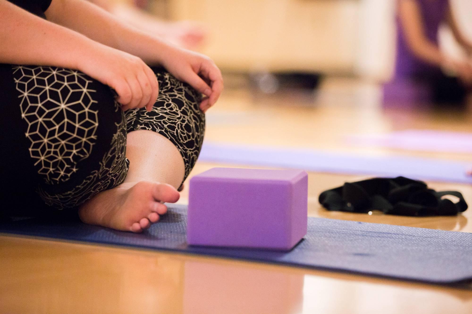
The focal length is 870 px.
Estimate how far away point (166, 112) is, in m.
1.496
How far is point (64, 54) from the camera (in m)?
1.242
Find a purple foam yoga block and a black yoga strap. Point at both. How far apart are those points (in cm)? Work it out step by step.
Purple foam yoga block: at (247, 208), depth ≈ 122.6 cm
Black yoga strap: at (392, 198), depth ≈ 164.4 cm
Difference in the image plane ≈ 27.9 cm
Depth difference = 164.4 − 122.6 = 41.8 cm
Total distance = √(difference in the image plane² + depth difference²) = √(27.9² + 41.8²) = 50.3 cm
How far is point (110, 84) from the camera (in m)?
1.241
